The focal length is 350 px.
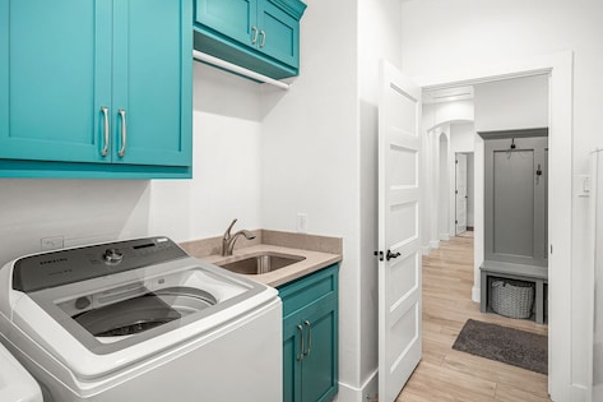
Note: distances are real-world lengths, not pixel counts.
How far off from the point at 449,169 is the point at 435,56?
20.1ft

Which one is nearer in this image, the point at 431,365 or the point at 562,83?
the point at 562,83

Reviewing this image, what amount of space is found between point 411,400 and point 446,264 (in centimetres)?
384

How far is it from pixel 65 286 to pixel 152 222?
2.32ft

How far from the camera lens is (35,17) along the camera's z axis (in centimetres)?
102

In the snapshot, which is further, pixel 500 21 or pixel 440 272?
pixel 440 272

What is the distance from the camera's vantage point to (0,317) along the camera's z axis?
974 mm

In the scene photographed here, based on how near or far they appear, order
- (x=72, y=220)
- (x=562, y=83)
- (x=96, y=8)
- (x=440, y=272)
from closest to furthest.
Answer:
1. (x=96, y=8)
2. (x=72, y=220)
3. (x=562, y=83)
4. (x=440, y=272)

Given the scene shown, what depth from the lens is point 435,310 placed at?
3843mm

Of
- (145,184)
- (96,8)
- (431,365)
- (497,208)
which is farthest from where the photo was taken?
(497,208)

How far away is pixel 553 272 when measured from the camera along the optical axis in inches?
92.4

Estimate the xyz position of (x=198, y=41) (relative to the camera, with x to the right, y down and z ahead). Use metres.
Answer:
(-0.53, -0.82, 1.72)

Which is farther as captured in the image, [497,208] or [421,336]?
[497,208]

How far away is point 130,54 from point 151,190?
73cm

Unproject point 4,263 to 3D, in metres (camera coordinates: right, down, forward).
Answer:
(-1.15, 0.24, 1.28)

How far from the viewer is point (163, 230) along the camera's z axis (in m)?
1.86

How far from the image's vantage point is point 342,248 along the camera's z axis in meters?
2.18

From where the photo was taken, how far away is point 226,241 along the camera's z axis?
2123 millimetres

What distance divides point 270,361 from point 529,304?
11.3 ft

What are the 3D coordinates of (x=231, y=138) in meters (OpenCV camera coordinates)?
(-0.47, -0.42, 2.27)

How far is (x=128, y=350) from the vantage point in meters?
0.80

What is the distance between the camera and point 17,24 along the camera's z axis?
3.23ft

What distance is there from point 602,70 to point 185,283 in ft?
8.45
